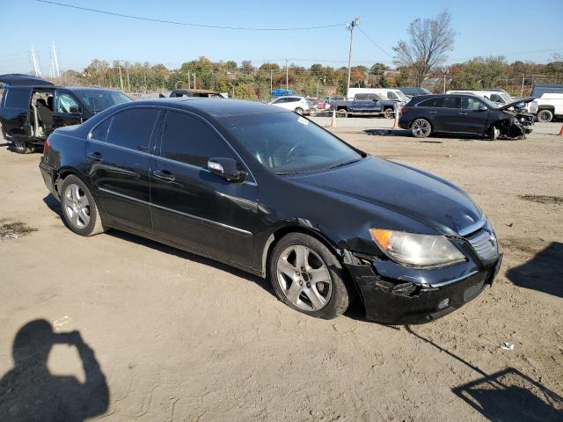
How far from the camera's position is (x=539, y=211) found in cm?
618

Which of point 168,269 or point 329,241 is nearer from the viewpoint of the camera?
point 329,241

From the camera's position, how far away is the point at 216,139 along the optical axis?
3875mm

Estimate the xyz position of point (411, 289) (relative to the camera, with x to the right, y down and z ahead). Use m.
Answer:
(0.88, 0.53, 2.93)

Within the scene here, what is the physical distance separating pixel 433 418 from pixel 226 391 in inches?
46.7

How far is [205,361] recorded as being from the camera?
9.39ft

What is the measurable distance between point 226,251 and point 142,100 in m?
2.12

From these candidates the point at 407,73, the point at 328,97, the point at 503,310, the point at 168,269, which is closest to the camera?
the point at 503,310

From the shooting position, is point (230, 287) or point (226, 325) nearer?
point (226, 325)

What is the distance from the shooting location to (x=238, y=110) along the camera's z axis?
4.33 meters

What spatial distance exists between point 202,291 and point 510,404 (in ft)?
8.03

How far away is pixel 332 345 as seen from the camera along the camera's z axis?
3057 millimetres

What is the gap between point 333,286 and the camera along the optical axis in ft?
10.5

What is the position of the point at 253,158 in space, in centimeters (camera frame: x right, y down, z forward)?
(-24, -45, 370)

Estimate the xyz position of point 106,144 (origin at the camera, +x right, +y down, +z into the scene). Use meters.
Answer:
(-1.90, -0.72, 4.71)

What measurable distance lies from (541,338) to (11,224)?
600 cm

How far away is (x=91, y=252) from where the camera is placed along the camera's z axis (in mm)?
4711

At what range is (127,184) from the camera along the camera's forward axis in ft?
14.6

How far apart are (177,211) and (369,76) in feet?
220

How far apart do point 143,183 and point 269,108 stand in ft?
5.04

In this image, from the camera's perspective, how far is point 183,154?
4047 millimetres

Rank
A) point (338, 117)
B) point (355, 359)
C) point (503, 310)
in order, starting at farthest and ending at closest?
1. point (338, 117)
2. point (503, 310)
3. point (355, 359)

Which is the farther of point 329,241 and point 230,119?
point 230,119
